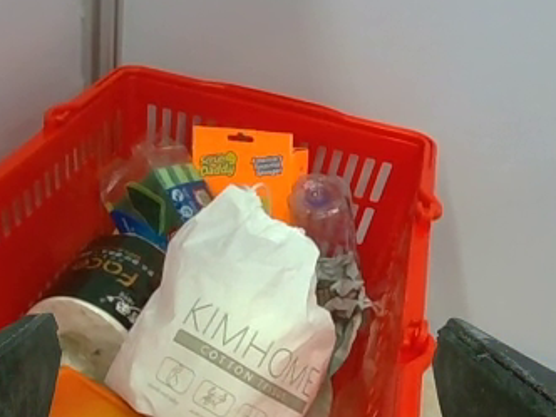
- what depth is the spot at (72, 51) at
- 25.2 inches
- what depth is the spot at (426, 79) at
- 24.6 inches
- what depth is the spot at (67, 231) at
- 22.9 inches
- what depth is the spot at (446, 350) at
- 5.5 inches
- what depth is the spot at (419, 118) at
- 25.4 inches
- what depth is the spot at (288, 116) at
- 25.0 inches
